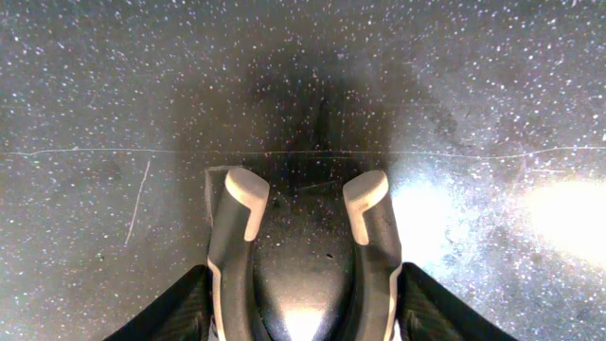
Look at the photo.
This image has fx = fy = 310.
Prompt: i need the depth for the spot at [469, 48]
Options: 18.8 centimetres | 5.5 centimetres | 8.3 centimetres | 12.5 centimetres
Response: 8.3 centimetres

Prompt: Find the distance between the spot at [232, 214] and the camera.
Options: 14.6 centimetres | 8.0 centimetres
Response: 8.0 centimetres

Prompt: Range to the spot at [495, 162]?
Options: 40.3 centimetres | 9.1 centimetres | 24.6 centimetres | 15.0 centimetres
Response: 9.1 centimetres

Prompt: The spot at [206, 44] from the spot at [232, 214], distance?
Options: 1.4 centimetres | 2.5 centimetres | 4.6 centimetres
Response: 4.6 centimetres

